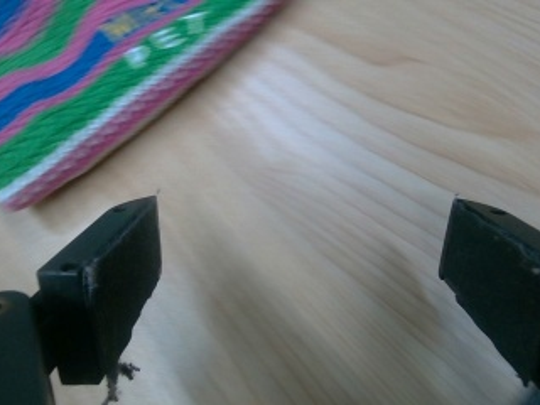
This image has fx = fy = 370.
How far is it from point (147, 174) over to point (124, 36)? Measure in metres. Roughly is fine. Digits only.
0.06
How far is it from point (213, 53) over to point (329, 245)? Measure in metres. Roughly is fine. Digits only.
0.09
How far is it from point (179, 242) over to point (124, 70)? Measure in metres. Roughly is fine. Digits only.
0.07
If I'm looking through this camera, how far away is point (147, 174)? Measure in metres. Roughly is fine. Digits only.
0.14
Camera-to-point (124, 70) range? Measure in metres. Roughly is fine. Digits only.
0.14
